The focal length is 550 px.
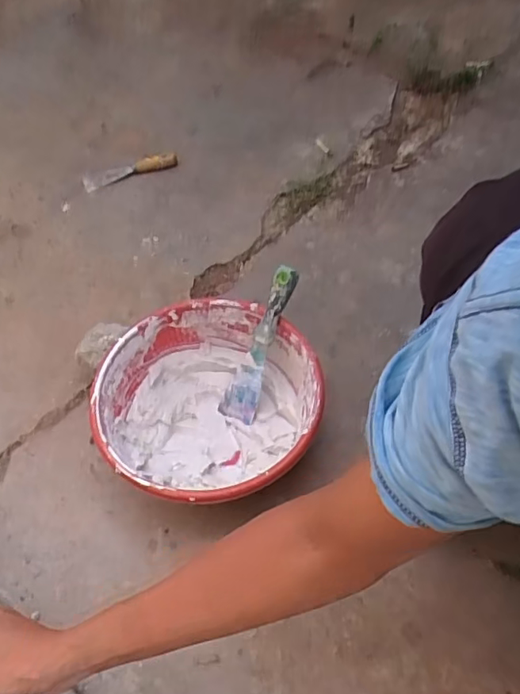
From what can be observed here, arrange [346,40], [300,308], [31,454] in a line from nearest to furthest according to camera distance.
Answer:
[31,454]
[300,308]
[346,40]

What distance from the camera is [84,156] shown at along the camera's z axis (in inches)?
41.13

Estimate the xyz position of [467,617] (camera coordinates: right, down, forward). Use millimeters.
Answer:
(213, 278, 564)

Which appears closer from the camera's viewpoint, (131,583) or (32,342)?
(131,583)

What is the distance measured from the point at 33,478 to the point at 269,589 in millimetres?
390

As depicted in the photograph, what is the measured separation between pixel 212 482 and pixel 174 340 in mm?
196

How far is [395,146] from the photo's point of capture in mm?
1047

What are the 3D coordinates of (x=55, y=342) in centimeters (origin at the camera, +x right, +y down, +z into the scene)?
(-29.9, -0.7, 80.1)

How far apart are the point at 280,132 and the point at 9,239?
502mm

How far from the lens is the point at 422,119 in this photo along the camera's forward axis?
1.101 m

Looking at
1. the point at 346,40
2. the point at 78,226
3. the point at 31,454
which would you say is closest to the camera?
the point at 31,454

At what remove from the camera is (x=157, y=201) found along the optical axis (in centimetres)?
92.4

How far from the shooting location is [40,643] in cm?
41.3

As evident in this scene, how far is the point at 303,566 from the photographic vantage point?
15.48 inches

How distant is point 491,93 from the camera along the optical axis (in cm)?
111.7

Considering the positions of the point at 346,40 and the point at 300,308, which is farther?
the point at 346,40

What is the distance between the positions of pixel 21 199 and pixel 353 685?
908 millimetres

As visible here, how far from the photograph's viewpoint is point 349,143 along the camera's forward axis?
1.035m

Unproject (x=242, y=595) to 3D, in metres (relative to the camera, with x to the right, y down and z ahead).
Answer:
(-0.013, 0.182, 0.404)

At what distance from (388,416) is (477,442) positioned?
72 millimetres

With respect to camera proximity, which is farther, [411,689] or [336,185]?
[336,185]

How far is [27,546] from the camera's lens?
0.618 m

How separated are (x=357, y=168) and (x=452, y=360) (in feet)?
2.653
